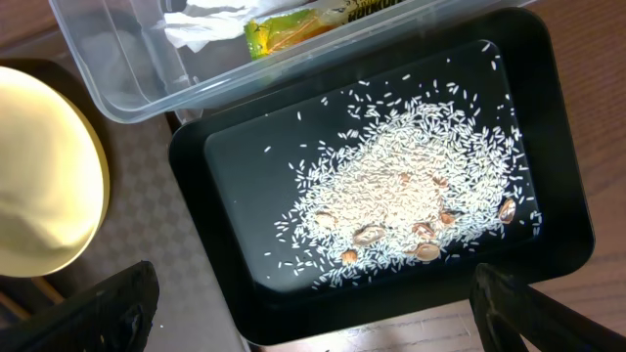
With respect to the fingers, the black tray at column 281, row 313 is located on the left.
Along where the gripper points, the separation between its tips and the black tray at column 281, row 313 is 13.6 centimeters.
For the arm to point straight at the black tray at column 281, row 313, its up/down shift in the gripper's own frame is 16.2 centimeters down.
